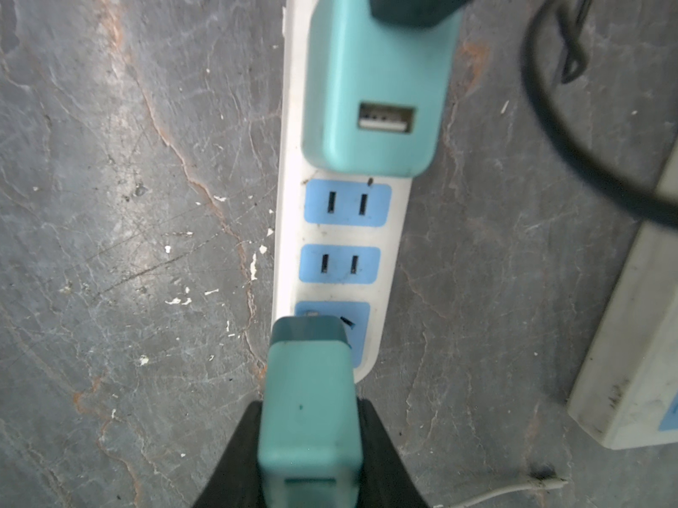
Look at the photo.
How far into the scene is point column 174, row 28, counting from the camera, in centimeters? 10.2 cm
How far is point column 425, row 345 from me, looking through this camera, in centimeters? 18.3 cm
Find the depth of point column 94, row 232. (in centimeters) 11.8 cm
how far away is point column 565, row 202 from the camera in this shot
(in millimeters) 170 mm
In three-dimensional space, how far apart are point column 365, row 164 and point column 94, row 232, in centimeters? 13.0 cm
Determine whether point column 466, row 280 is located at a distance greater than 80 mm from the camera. yep
